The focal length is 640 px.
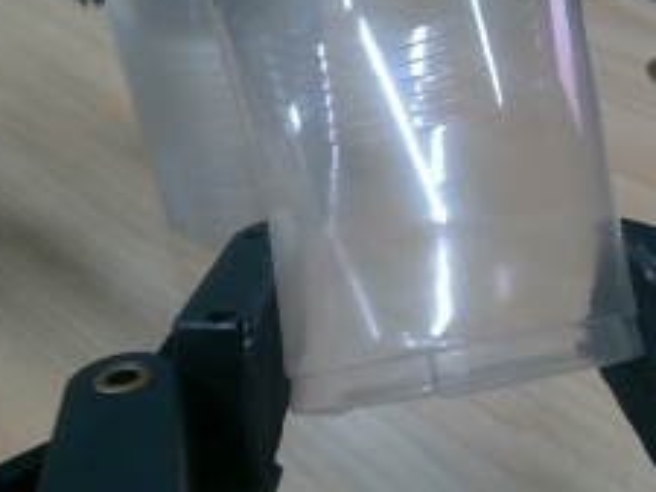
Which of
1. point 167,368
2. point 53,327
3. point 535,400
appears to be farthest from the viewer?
point 53,327

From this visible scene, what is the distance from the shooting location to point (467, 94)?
3.09 inches

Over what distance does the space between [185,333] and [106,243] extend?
0.210 m

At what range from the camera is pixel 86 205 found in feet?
0.929

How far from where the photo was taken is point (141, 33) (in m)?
0.201

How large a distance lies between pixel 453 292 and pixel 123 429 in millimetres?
40

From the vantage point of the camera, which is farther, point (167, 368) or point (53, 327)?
point (53, 327)

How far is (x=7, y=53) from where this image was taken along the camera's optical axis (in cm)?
37.2

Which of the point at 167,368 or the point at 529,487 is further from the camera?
the point at 529,487

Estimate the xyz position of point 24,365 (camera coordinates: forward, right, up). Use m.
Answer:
(0.228, -0.103, -0.041)

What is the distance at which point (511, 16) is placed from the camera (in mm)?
79

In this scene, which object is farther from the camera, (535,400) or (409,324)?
(535,400)

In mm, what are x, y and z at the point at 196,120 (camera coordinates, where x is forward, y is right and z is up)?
(214, -43, 42)

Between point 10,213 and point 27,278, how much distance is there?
41 millimetres

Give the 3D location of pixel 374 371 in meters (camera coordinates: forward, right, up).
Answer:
(0.079, 0.006, -0.016)

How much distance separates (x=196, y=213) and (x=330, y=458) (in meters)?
0.106

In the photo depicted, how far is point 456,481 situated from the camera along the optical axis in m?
0.193

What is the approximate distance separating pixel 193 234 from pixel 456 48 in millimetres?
194

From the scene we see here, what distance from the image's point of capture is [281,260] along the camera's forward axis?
0.085 metres

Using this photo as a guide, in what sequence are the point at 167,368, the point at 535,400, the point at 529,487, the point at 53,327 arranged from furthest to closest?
1. the point at 53,327
2. the point at 535,400
3. the point at 529,487
4. the point at 167,368

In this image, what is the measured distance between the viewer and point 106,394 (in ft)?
0.220

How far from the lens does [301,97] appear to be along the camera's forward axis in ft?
0.267
